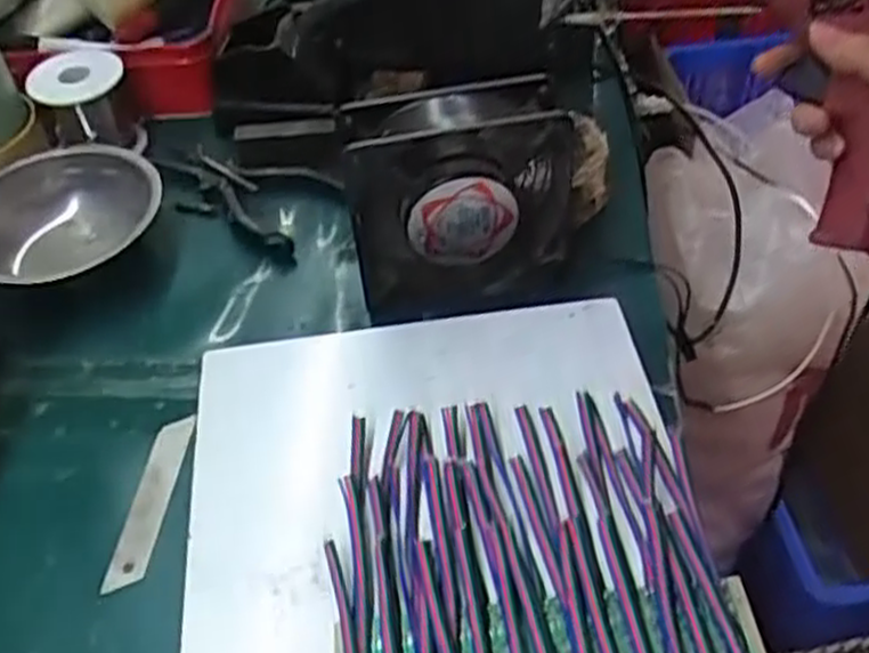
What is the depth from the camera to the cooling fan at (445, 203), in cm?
52.2
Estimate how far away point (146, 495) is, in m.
0.460
